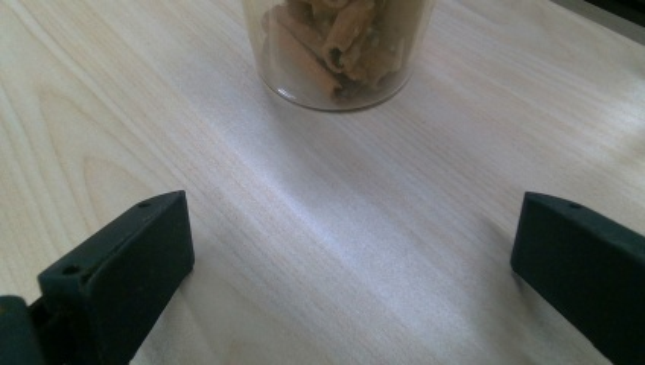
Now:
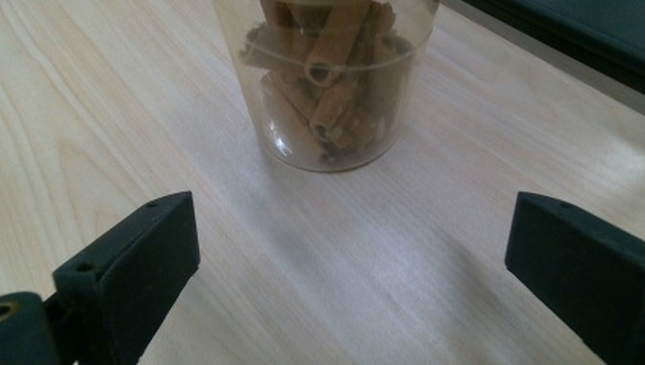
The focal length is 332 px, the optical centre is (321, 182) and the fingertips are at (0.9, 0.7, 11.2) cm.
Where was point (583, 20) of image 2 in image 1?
out of view
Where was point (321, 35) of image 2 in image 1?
out of view
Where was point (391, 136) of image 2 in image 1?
[406, 71]
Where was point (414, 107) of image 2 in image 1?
[425, 48]
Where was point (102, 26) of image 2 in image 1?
out of view
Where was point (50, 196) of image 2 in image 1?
[31, 143]
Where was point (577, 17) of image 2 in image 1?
out of view
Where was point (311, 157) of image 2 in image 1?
[321, 93]
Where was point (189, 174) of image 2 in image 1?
[187, 117]
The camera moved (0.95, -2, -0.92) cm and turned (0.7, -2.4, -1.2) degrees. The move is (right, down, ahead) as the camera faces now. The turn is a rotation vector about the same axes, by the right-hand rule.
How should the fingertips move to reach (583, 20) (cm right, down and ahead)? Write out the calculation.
In image 1: out of view, so can't triangulate
Depth by eye ~ 15.0 cm
Right of the camera = (x - centre x) * depth / focal length = (583 - 321) * 15.0 / 332 = 11.8 cm
Down from the camera = (y - centre y) * depth / focal length = (20 - 182) * 15.0 / 332 = -7.3 cm
From the fingertips = (right, down, depth) - fingertips = (11.8, -7.3, 15.0) - (0.9, 0.7, 11.2) = (10.9, -8.0, 3.8) cm
Between the fingers? no
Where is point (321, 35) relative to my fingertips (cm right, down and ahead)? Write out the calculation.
In image 1: out of view, so can't triangulate
Depth by eye ~ 8.4 cm
Right of the camera = (x - centre x) * depth / focal length = (321 - 321) * 8.4 / 332 = 0.0 cm
Down from the camera = (y - centre y) * depth / focal length = (35 - 182) * 8.4 / 332 = -3.7 cm
From the fingertips = (right, down, depth) - fingertips = (0.0, -3.7, 8.4) - (0.9, 0.7, 11.2) = (-0.9, -4.4, -2.8) cm
Between the fingers? no
